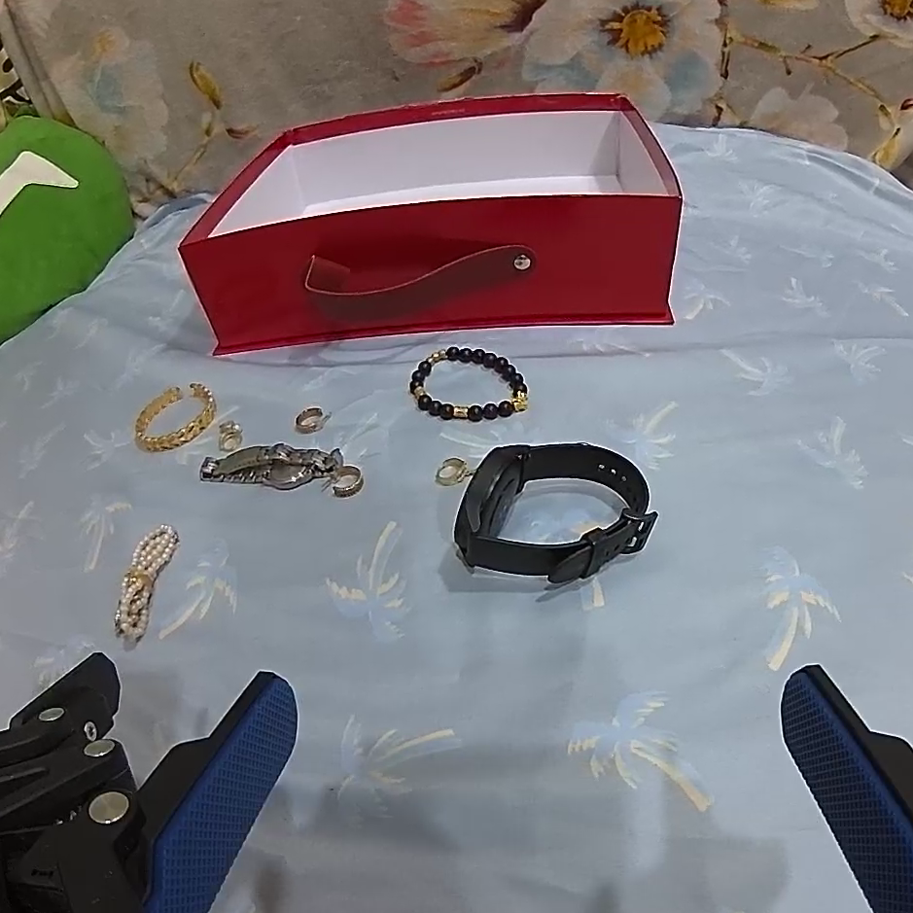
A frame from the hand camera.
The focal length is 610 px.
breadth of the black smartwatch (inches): 3
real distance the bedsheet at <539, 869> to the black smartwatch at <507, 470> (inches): 6
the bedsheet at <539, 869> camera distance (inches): 7
